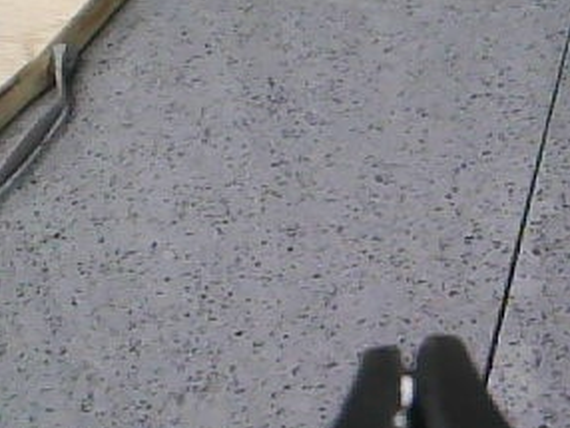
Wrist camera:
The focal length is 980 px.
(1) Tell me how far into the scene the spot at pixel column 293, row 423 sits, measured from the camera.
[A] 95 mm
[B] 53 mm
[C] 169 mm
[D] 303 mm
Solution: [D] 303 mm
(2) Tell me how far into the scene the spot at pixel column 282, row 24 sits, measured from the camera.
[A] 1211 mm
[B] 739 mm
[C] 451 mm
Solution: [C] 451 mm
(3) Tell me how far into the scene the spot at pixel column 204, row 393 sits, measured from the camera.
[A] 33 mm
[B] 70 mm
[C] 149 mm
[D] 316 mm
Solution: [D] 316 mm
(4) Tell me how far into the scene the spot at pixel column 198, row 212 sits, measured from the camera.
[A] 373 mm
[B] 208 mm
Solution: [A] 373 mm
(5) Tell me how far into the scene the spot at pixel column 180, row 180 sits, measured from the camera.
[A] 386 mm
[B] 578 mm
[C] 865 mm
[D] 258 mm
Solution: [A] 386 mm
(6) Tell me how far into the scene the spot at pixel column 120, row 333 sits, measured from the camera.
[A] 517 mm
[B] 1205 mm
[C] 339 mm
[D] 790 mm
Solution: [C] 339 mm
